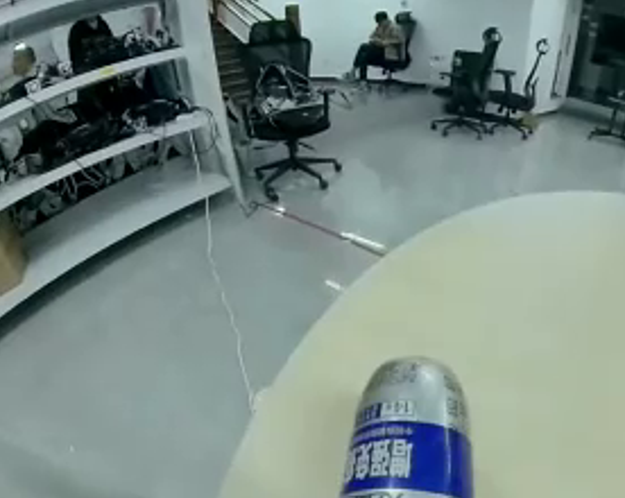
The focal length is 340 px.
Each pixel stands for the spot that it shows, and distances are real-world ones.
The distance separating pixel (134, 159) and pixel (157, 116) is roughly 0.55m.
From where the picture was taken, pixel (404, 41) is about 4.80m away.
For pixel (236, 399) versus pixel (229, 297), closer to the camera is pixel (236, 399).
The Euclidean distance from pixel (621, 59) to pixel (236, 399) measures 5.86m.
